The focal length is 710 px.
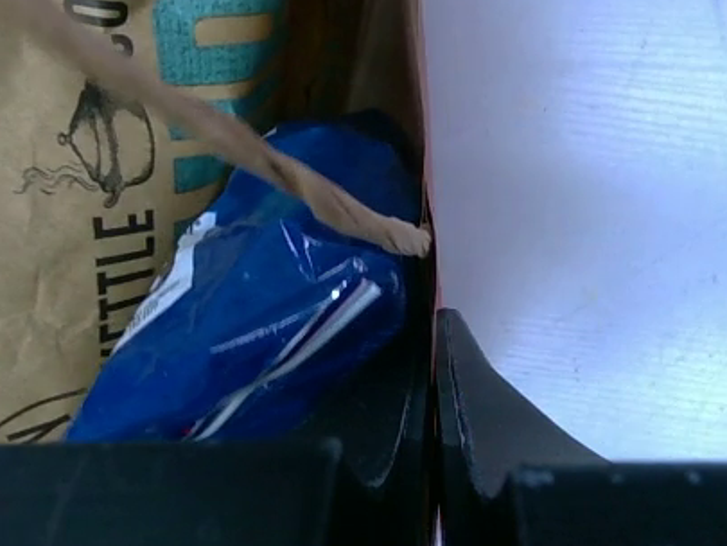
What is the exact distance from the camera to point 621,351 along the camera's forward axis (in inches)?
13.89

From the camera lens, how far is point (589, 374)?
360 millimetres

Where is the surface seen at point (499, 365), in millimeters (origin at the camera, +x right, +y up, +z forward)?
(74, -49, 376)

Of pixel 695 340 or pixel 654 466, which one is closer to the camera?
pixel 654 466

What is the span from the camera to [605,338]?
13.96 inches

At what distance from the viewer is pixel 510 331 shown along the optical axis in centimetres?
37.0

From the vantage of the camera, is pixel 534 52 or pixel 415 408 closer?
pixel 415 408

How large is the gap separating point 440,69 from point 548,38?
0.06m

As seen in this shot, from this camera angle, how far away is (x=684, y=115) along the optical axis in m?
0.32

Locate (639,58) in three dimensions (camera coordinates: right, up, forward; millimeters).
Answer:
(134, 104, 325)

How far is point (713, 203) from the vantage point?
1.068 ft

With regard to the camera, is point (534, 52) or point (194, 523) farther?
point (534, 52)

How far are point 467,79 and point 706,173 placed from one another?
12.7cm

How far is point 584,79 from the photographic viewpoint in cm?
33.5

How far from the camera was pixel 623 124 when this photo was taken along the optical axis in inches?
13.10

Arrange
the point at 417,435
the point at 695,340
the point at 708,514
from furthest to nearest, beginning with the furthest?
the point at 695,340, the point at 417,435, the point at 708,514

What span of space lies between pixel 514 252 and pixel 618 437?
0.366 feet

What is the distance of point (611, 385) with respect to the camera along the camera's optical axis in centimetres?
35.8

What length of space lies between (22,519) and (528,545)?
0.02m

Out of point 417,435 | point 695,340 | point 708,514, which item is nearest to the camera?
point 708,514

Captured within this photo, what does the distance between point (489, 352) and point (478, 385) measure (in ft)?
0.93

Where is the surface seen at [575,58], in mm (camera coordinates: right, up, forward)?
(104, 106, 334)

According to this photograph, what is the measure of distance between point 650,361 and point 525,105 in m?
0.15
